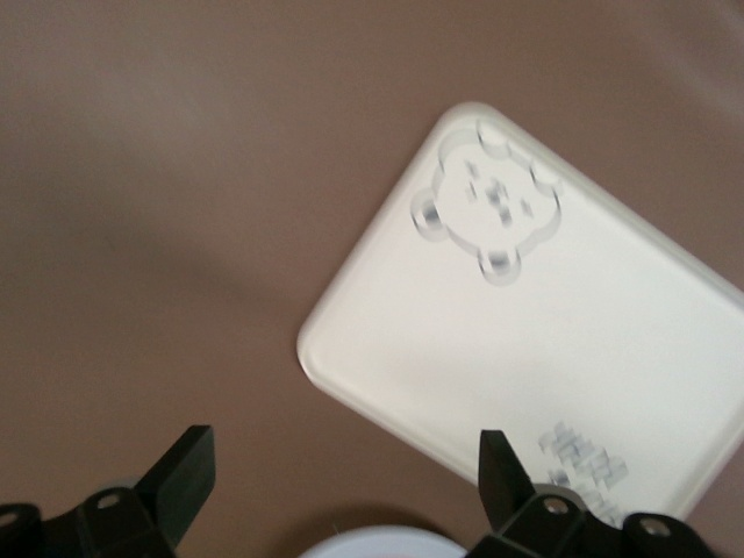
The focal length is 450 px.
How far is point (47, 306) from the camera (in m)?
0.369
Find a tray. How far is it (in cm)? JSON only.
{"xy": [548, 350], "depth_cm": 39.0}
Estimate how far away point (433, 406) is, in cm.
38.9
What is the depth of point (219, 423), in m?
0.385
